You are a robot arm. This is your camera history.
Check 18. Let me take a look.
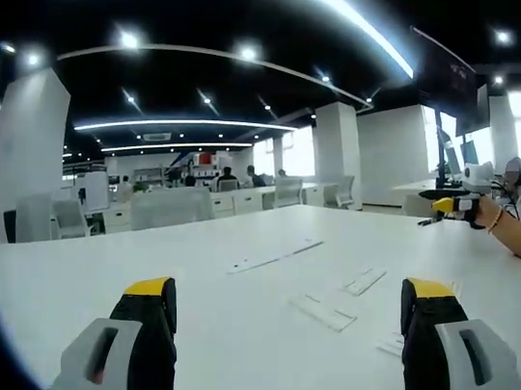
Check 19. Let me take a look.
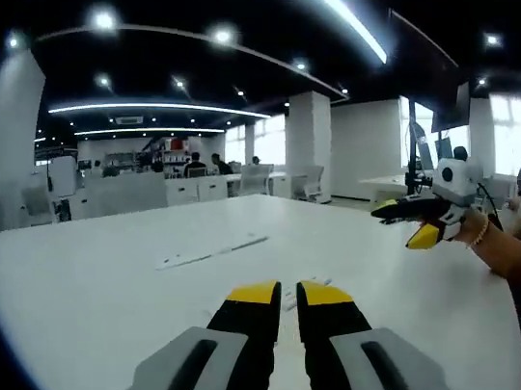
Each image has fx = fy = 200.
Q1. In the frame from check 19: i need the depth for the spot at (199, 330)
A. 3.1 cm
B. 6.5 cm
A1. B

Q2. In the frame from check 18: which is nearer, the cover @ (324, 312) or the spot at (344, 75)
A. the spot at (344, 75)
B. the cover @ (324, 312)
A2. B

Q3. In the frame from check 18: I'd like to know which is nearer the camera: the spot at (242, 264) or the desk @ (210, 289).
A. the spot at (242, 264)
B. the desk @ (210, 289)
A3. B

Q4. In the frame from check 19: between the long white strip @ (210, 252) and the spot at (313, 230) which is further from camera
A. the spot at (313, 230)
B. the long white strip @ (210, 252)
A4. A

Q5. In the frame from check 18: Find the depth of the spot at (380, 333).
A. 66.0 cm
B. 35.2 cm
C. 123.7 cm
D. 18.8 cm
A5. D

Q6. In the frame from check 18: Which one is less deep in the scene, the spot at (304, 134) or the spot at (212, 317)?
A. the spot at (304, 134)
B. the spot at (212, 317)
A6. B

